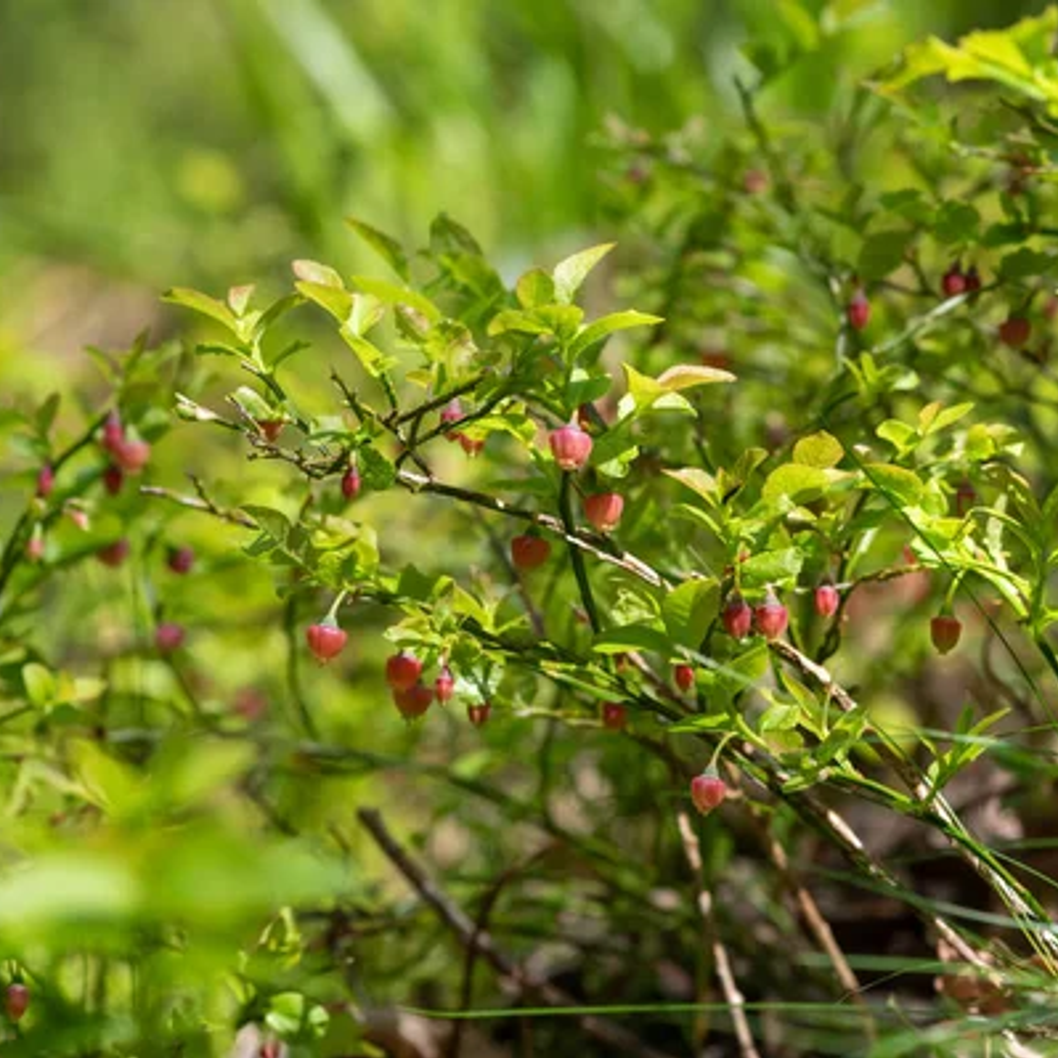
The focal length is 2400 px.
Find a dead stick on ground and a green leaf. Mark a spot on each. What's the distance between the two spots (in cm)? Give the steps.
Dead stick on ground: at (818, 924), depth ~ 41.5 cm
Green leaf: at (62, 892), depth ~ 26.5 cm
Offset across the image ~ 9.4 cm
Depth offset = 41.5 - 26.5 = 15.0 cm
Distance = sqrt(offset across the image**2 + depth offset**2) = sqrt(9.4**2 + 15.0**2) = 17.7 cm
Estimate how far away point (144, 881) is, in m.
0.272
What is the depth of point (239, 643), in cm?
53.7
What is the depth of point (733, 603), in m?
0.357
